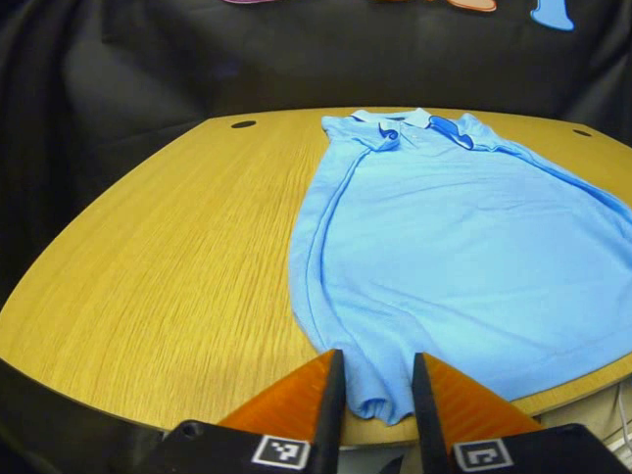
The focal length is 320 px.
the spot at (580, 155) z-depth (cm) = 40
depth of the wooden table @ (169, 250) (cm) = 25
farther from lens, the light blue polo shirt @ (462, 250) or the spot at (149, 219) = spot at (149, 219)
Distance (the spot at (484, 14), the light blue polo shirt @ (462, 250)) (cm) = 75
